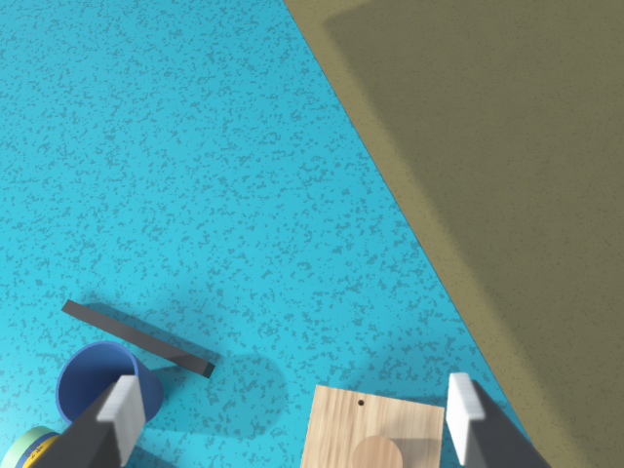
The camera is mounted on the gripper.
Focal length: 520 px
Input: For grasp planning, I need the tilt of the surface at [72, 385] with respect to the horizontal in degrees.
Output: approx. 81 deg
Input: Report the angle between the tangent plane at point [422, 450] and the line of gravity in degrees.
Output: approx. 90 deg
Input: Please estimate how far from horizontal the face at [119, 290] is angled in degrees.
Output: approx. 0 deg
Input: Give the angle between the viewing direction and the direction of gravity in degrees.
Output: approx. 28 deg
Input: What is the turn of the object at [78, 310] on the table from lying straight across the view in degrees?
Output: approx. 24 deg
